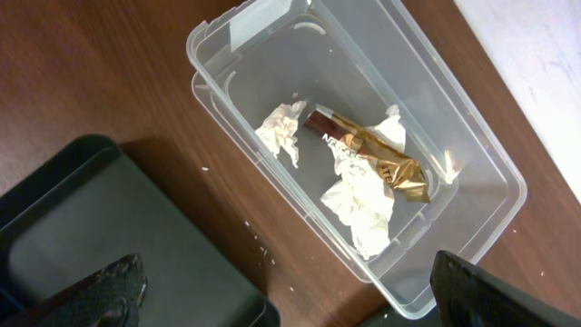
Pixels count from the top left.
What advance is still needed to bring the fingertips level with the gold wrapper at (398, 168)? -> Roughly 22 cm.
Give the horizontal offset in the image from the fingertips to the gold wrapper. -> Should be 12 cm to the right.
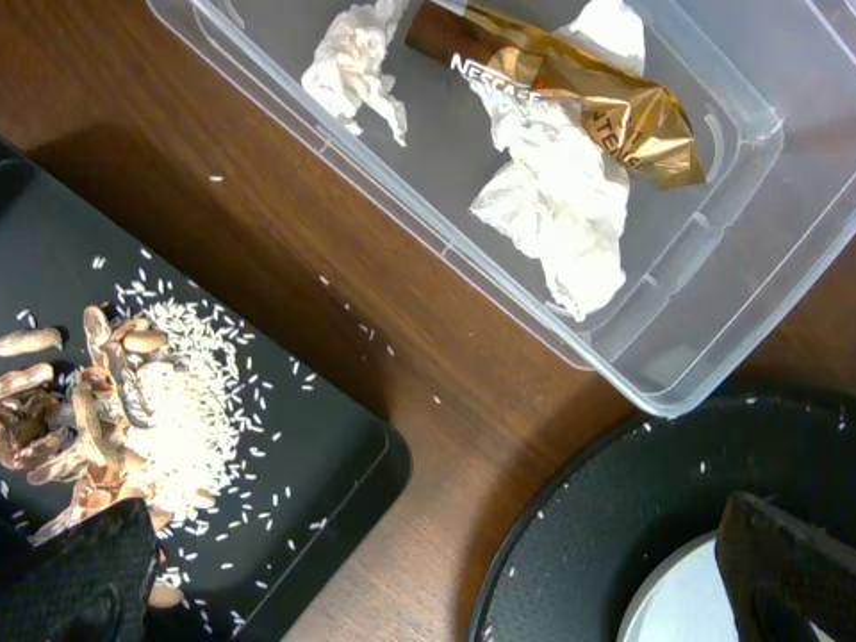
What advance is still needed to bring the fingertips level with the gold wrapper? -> Roughly 24 cm.
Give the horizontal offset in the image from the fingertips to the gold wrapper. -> Should be 3 cm to the right.
